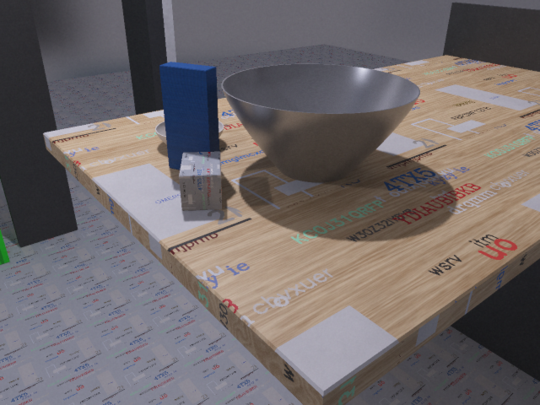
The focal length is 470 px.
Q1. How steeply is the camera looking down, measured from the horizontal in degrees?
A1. 28

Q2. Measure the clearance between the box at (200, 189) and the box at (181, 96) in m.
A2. 0.02

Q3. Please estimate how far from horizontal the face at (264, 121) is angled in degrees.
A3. 63

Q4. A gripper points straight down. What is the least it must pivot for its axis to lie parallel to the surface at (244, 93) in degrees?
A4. 29

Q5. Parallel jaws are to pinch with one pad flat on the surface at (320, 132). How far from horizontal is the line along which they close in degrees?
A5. 29

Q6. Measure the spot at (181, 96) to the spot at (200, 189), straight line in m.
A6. 0.13

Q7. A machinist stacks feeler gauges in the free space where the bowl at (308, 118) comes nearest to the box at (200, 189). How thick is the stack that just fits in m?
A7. 0.04

